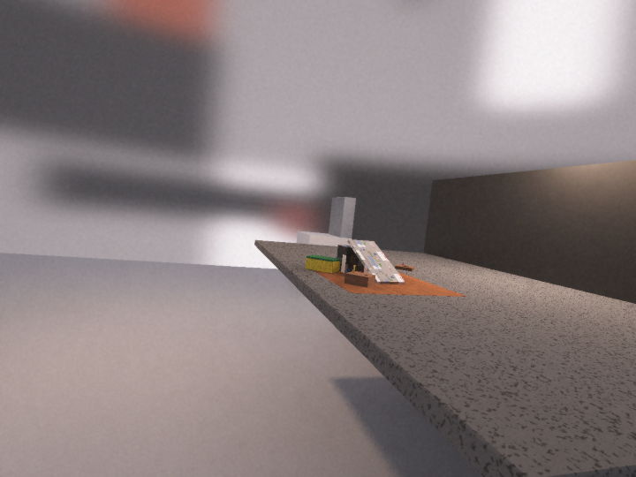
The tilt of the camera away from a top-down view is 86°.
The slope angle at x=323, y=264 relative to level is 89°.
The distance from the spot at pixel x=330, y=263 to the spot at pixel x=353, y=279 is 6 inches.
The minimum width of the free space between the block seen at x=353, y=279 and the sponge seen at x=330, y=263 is 4 inches.
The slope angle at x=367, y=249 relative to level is 27°.
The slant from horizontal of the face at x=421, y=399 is 90°.
